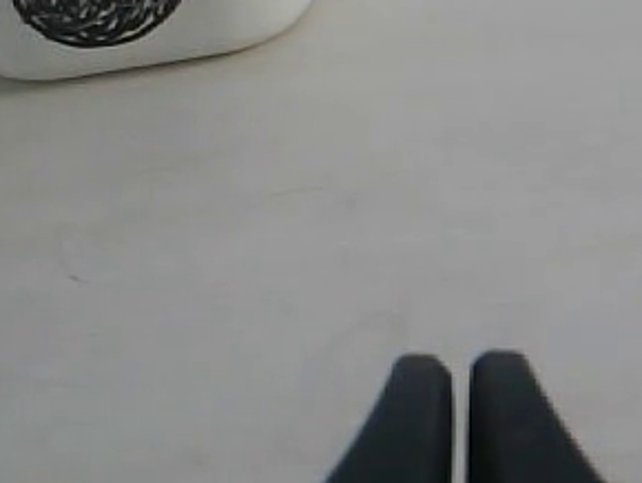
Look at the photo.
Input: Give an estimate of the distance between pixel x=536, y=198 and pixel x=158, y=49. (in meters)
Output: That's roughly 0.184 m.
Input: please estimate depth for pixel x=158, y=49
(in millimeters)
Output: Close to 473 mm.
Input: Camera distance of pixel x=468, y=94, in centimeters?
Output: About 43.4 cm from the camera.
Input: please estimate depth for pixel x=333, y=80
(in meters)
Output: Approximately 0.456 m.
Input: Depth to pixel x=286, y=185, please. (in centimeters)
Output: I'd say 41.1 cm.
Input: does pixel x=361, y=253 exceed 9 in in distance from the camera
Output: Yes.
